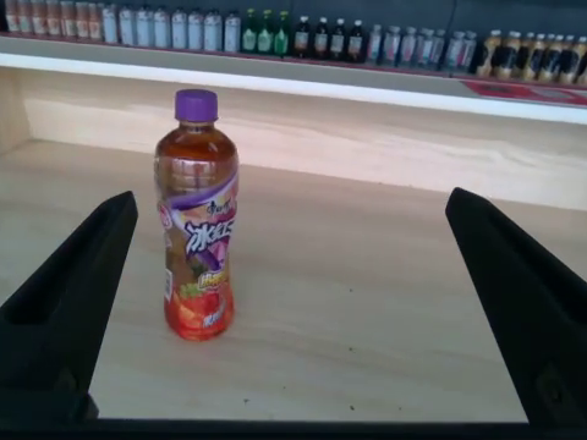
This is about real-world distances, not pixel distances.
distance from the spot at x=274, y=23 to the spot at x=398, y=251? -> approx. 1779 mm
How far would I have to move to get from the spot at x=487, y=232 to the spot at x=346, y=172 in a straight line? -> approx. 593 mm
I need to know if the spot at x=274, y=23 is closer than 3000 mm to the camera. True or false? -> true
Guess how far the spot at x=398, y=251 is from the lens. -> approx. 537 mm
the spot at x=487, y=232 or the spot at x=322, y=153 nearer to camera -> the spot at x=487, y=232
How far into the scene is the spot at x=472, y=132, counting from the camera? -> approx. 632 mm
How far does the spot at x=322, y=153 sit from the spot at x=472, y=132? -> approx. 231 mm
